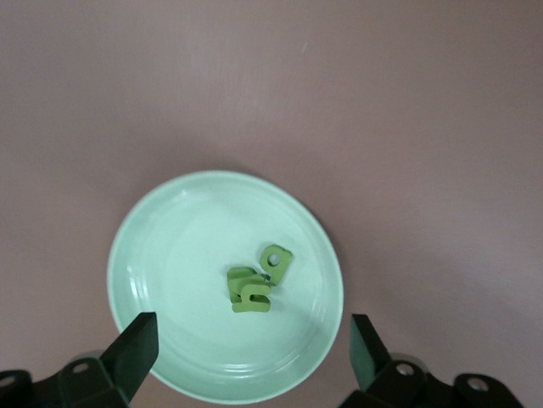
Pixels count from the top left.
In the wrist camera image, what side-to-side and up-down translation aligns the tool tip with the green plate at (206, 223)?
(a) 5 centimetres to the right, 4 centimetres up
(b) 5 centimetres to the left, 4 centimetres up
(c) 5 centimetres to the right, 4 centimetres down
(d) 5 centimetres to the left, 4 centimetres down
b

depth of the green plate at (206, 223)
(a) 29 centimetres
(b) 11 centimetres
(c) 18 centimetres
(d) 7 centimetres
a

